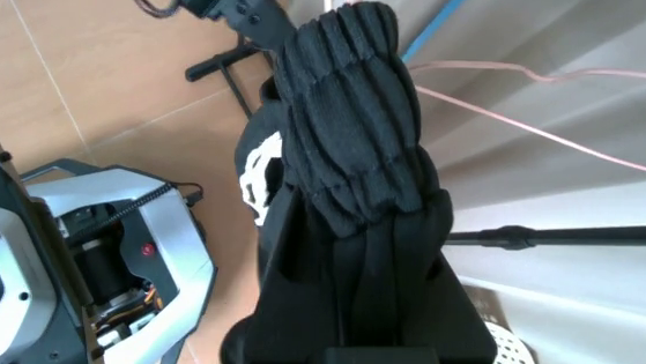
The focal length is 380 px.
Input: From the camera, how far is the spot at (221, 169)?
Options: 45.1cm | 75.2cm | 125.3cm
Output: 125.3cm
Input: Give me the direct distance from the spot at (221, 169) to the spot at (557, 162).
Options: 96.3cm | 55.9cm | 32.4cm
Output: 96.3cm
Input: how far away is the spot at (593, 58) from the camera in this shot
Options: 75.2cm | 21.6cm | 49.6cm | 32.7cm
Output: 49.6cm
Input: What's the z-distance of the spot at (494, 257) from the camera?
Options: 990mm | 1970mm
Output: 990mm
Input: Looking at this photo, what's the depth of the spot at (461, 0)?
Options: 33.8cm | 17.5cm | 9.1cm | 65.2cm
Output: 65.2cm
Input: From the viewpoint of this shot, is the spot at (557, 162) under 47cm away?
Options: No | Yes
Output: No
